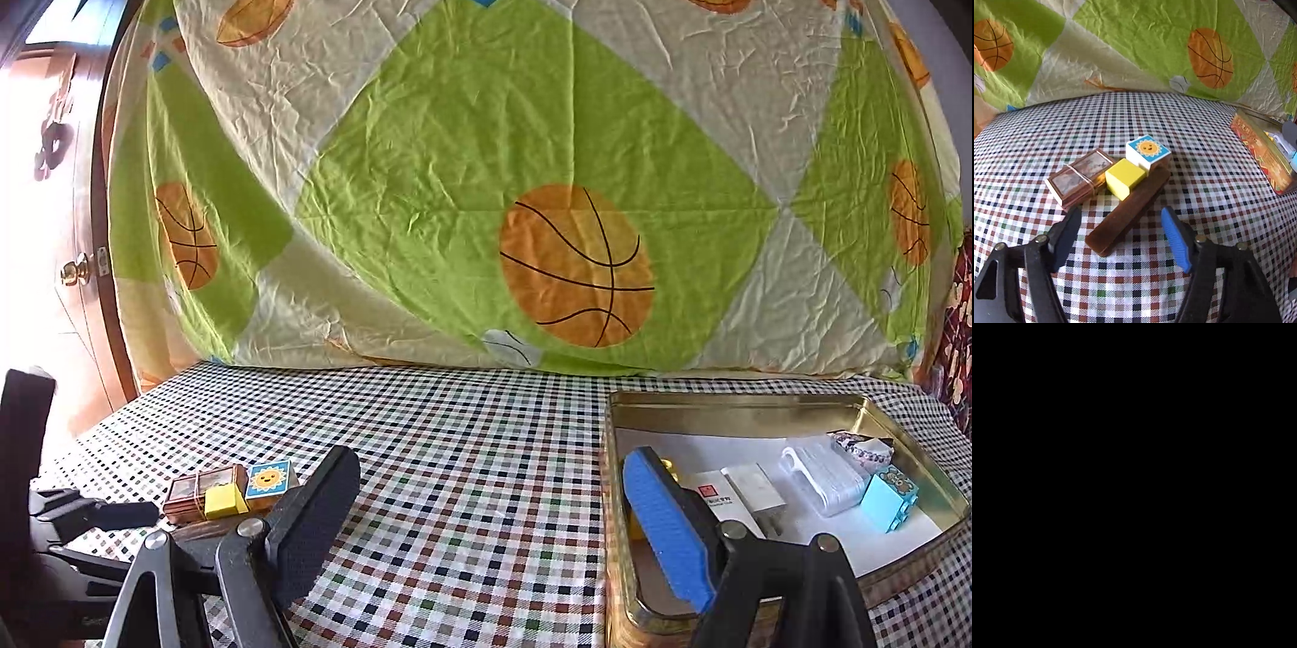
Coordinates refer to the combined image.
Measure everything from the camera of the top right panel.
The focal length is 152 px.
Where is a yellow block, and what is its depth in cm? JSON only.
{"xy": [1125, 177], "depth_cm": 13.1}
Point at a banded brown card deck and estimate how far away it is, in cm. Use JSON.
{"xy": [1080, 177], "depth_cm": 14.4}
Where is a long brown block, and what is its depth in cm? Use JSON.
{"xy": [1127, 206], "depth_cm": 11.7}
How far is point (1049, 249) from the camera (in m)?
0.066
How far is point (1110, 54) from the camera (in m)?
0.254
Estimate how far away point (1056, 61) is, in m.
0.239
